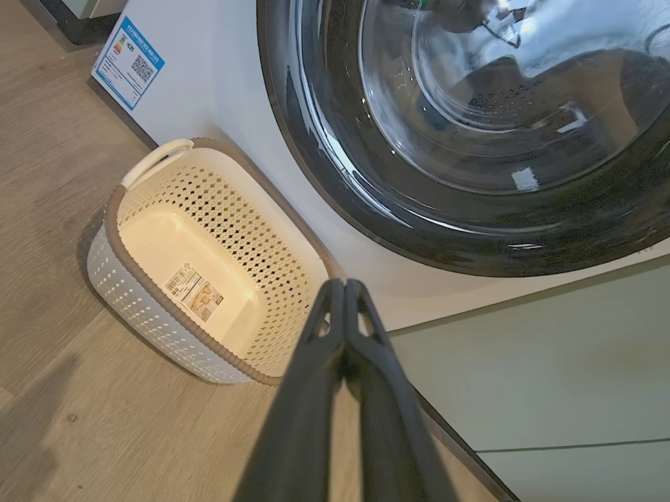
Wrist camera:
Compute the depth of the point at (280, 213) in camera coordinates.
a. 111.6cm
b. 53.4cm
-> b
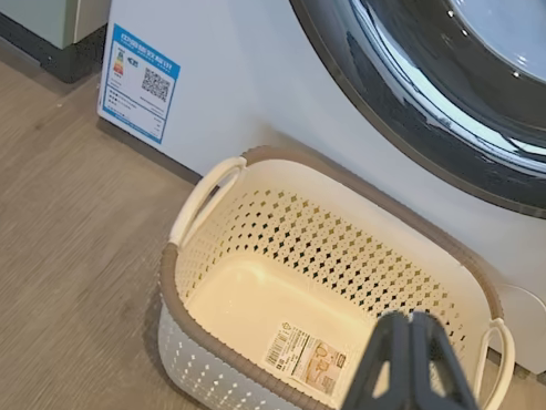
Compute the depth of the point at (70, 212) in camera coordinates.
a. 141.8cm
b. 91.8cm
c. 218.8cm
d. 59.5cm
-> d
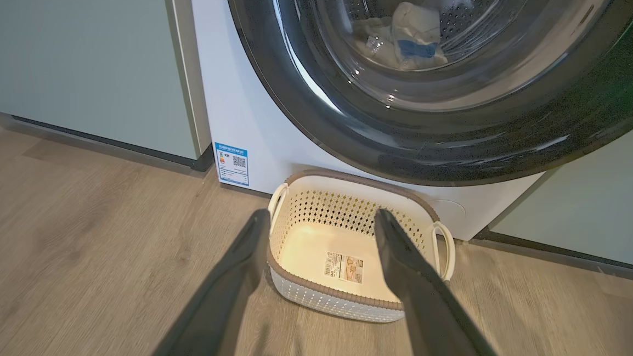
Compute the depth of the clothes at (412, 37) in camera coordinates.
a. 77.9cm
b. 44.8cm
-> b
